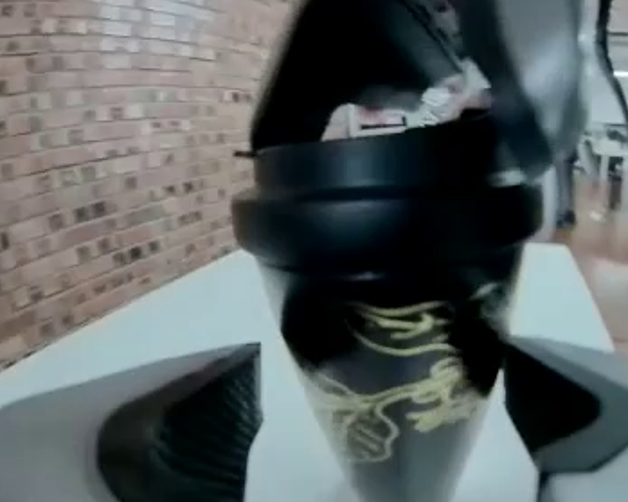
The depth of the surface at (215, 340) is 312 mm.
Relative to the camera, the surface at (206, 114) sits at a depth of 1004 mm.
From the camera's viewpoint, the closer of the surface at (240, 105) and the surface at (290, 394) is the surface at (290, 394).
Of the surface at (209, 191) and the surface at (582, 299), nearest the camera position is the surface at (582, 299).
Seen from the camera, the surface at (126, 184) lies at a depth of 847 mm.
